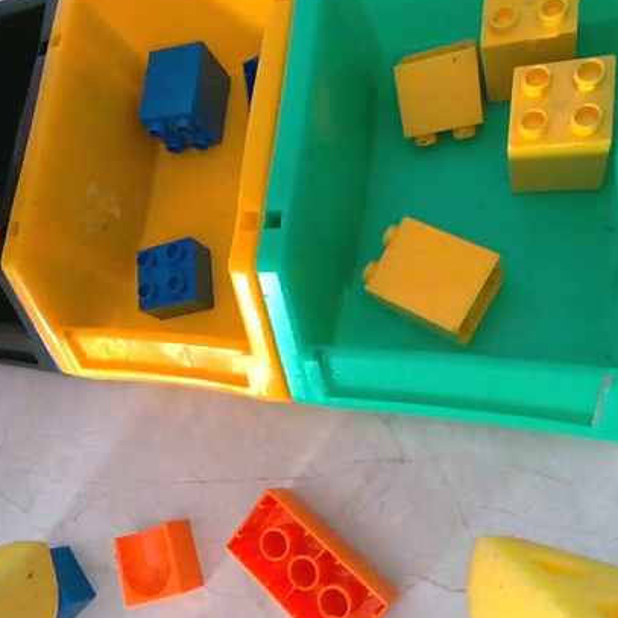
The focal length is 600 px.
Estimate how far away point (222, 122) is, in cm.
30.7
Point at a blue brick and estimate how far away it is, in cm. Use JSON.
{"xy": [76, 592], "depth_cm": 29.4}
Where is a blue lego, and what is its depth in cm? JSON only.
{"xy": [187, 85], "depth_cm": 28.6}
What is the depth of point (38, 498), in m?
0.330
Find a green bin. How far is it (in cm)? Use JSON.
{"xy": [571, 349], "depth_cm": 22.1}
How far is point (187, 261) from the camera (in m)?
0.280
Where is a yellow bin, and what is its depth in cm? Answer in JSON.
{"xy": [102, 195], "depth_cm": 28.9}
